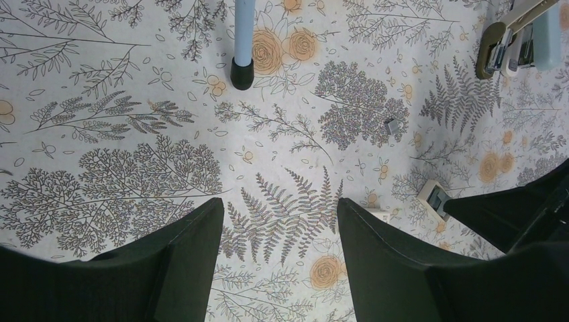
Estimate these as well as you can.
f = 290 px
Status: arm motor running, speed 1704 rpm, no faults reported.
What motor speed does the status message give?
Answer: 1704 rpm
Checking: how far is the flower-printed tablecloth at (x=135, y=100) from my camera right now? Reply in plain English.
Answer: The flower-printed tablecloth at (x=135, y=100) sits about 22.2 cm away.
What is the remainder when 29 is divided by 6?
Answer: 5
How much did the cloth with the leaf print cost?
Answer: I can't tell its price from the photo.
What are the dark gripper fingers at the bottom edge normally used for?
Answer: Grasping and holding objects
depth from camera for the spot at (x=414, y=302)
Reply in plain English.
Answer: Maybe 6.5 cm.
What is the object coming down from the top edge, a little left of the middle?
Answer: It is a pale blue rod with a black tip.
